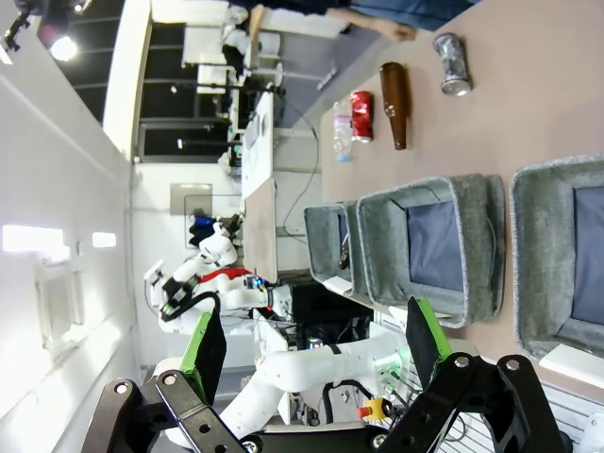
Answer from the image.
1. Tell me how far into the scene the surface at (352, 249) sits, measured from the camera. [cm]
Around 76.3 centimeters
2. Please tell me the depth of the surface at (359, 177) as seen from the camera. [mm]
Around 923 millimeters
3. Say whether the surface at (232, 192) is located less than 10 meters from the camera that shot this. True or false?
True
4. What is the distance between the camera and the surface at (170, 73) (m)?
Around 5.382 meters
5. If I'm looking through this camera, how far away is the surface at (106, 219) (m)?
Around 3.972 meters
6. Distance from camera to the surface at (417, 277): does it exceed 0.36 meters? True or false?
True
